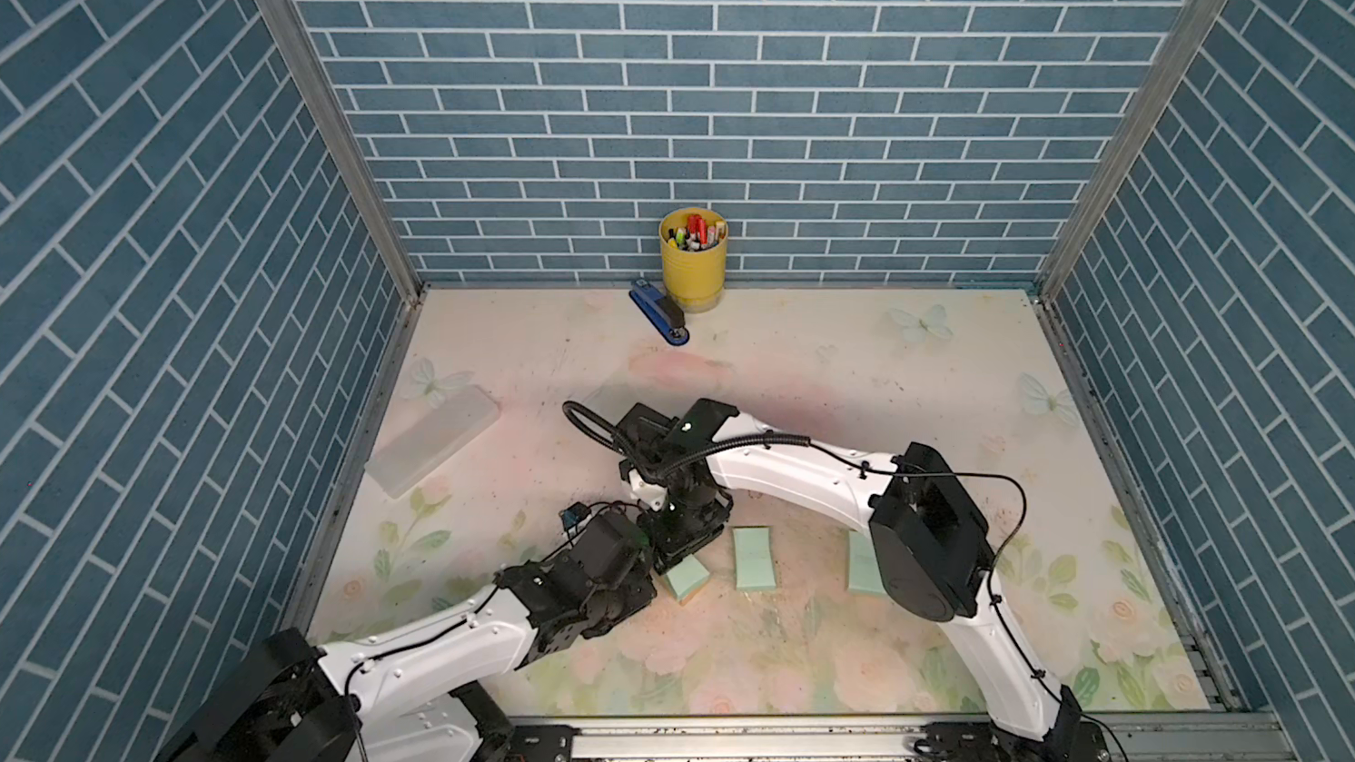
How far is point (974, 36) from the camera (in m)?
0.92
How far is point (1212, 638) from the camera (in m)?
0.89
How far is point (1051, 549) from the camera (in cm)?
92.0
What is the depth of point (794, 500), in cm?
61.8
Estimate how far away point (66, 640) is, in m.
0.59
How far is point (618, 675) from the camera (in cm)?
81.7
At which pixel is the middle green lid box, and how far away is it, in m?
(754, 549), 0.892 m
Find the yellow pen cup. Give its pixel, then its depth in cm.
(697, 281), 114.5 cm
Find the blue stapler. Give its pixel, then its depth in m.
(657, 309), 1.150 m
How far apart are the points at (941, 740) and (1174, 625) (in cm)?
36.3
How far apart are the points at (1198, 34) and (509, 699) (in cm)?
122.0
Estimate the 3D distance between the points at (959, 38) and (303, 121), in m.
0.93
